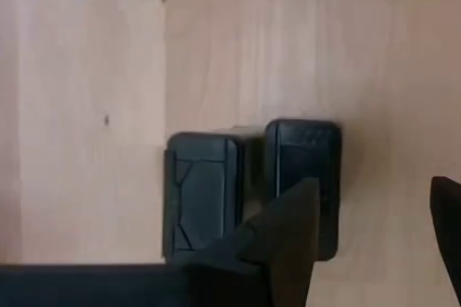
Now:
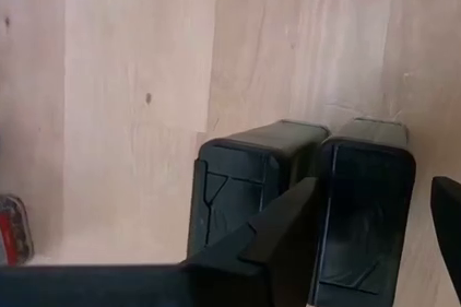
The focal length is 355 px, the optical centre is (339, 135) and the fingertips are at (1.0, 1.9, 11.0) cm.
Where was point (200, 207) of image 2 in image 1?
[171, 190]
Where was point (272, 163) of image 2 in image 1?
[230, 145]
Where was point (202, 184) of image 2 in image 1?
[172, 170]
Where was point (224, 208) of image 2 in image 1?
[192, 186]
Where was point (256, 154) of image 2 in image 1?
[216, 139]
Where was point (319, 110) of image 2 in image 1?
[265, 115]
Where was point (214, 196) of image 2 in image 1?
[183, 178]
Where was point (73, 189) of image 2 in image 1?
[31, 209]
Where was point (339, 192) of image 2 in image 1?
[283, 159]
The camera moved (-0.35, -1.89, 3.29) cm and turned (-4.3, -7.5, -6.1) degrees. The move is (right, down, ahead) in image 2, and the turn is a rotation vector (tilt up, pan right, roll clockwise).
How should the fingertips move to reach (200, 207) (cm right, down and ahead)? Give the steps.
In image 1: (171, 190)
Lens distortion: small
Without the rotation = (171, 190) rotated by (4.3, 7.5, 6.1) degrees = (223, 146)
Parallax in y = 146 - 207 = -61 px
Pixels from centre = 146 - 135 = 11 px
Depth = (focal length × move down - pixels from centre × move ahead) / parallax = (355 × (-1.89) - 11 × 3.29) / (-61) = (-670.95 - 36.19) / (-61) = -707.14 / (-61) = 11.6 cm
Right of the camera = (x - centre x) × depth / focal length = (200 - 339) × 11.6 / 355 = -4.5 cm
Down from the camera = (y - centre y) × depth / focal length = (207 - 135) × 11.6 / 355 = 2.4 cm
Offset = (right, down, depth) - fingertips = (-4.5, 2.4, 11.6) - (1.0, 1.9, 11.0) = (-5.5, 0.5, 0.6) cm
Between the fingers? no
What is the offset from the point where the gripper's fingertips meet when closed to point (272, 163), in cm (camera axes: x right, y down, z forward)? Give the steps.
In image 1: (230, 145)
Lens distortion: small
Without the rotation = (230, 145) rotated by (4.3, 7.5, 6.1) degrees = (280, 110)
Parallax in y = 110 - 163 = -53 px
Pixels from centre = 110 - 135 = -25 px
Depth = (focal length × move down - pixels from centre × move ahead) / parallax = (355 × (-1.89) - (-25) × 3.29) / (-53) = (-670.95 - (-82.25)) / (-53) = -588.7 / (-53) = 11.1 cm
Right of the camera = (x - centre x) × depth / focal length = (272 - 339) × 11.1 / 355 = -2.1 cm
Down from the camera = (y - centre y) × depth / focal length = (163 - 135) × 11.1 / 355 = 0.9 cm
Offset = (right, down, depth) - fingertips = (-2.1, 0.9, 11.1) - (1.0, 1.9, 11.0) = (-3.1, -1.0, 0.1) cm
Between the fingers? maybe
